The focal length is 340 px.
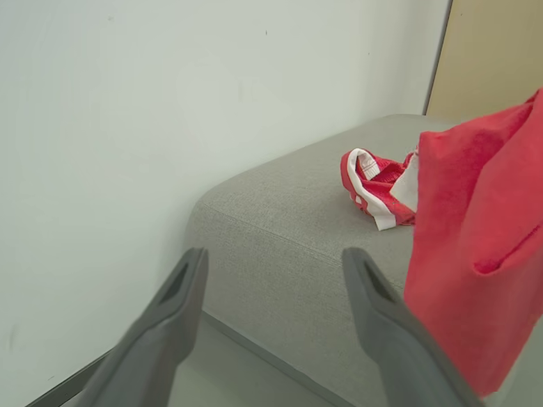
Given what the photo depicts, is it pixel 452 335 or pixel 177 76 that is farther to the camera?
pixel 177 76

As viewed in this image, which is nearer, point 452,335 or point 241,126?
point 452,335

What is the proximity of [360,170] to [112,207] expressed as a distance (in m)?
0.405

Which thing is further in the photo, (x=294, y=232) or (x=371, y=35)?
(x=371, y=35)

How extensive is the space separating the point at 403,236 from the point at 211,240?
31.6cm

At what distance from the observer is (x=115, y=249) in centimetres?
60.4

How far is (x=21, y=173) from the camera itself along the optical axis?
44.9cm

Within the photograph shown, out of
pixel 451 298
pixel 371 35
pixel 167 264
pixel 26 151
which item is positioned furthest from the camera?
pixel 371 35

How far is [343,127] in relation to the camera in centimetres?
113.5

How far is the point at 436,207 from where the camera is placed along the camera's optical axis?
24.7 cm

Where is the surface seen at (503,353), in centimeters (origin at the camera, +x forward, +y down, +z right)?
(20.8, 9.8, 15.1)

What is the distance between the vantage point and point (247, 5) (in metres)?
0.641

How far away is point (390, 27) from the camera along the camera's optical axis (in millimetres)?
1139

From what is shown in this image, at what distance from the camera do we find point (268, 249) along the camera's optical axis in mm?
526

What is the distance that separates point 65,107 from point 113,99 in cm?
7.1

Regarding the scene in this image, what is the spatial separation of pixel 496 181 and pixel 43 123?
0.510m

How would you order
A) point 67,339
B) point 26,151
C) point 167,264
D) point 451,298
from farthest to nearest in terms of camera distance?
point 167,264, point 67,339, point 26,151, point 451,298

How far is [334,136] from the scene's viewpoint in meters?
1.006

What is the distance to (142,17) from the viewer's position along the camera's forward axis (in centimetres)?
50.3

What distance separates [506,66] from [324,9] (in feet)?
3.489

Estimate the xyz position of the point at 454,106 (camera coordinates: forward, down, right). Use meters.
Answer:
(1.597, -0.467, 0.882)

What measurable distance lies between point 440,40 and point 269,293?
1600mm

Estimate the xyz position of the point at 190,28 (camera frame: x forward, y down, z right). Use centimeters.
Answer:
(56.8, -29.0, -13.3)
